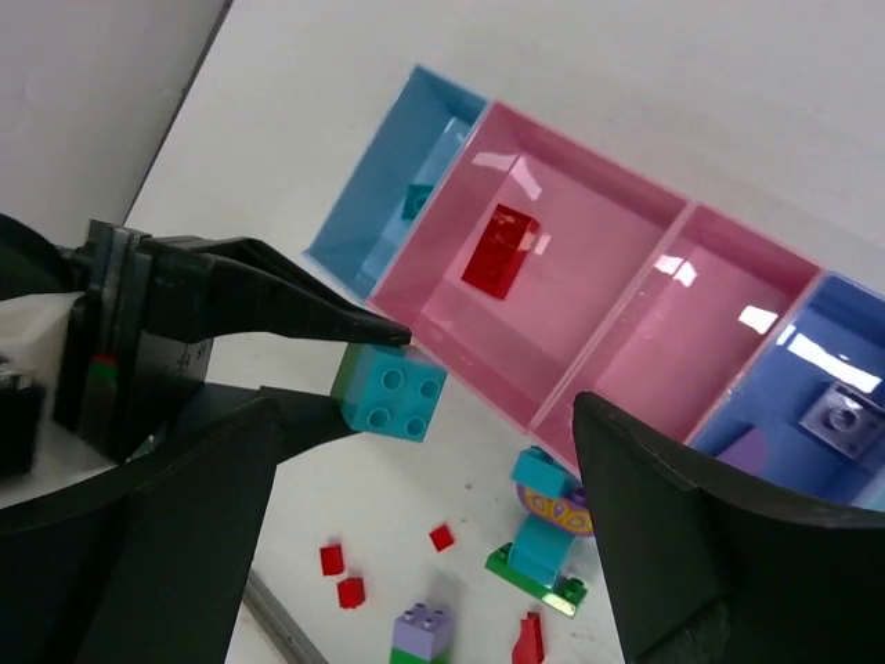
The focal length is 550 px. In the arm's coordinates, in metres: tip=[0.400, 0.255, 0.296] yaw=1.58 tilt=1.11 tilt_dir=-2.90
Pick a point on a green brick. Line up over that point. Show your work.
Green brick: at (563, 598)
Going straight down, the gripper lands at: (598, 423)
Gap right in the picture ≈ -0.021 m
Gap up in the picture ≈ -0.108 m
Picture right, in the arm's axes = (cos(yaw), sin(yaw)) = (cos(1.58), sin(1.58)) = (-0.009, 1.000)
Picture up, in the arm's axes = (-sin(yaw), cos(yaw)) = (-1.000, -0.009)
Move = gap right × picture right + gap up × picture up = -0.021 × (-0.009, 1.000) + (-0.108) × (-1.000, -0.009) = (0.108, -0.020) m
Goal = tip + move = (0.400, 0.255) + (0.108, -0.020) = (0.508, 0.235) m
Distance to move = √(0.108² + (-0.020)²) = 0.110 m
Lined up to begin with (within 0.02 m)? 0.110 ≥ 0.02, so no
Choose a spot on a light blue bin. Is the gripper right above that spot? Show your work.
Light blue bin: at (422, 134)
Going straight down, the gripper lands at: (598, 423)
Gap right in the picture ≈ -0.119 m
Gap up in the picture ≈ 0.232 m
Picture right, in the arm's axes = (cos(yaw), sin(yaw)) = (cos(1.58), sin(1.58)) = (-0.009, 1.000)
Picture up, in the arm's axes = (-sin(yaw), cos(yaw)) = (-1.000, -0.009)
Move = gap right × picture right + gap up × picture up = -0.119 × (-0.009, 1.000) + 0.232 × (-1.000, -0.009) = (-0.231, -0.121) m
Goal = tip + move = (0.400, 0.255) + (-0.231, -0.121) = (0.169, 0.134) m
Distance to move = √((-0.231)² + (-0.121)²) = 0.261 m
Lined up (within 0.02 m)? 0.261 ≥ 0.02, so no
